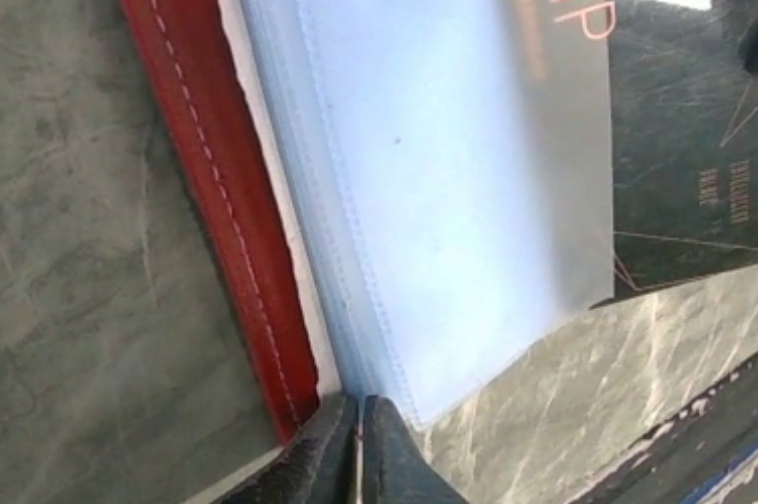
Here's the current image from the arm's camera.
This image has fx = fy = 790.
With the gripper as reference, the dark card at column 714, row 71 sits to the right.
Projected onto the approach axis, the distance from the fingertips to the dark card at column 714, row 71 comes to 4 cm.
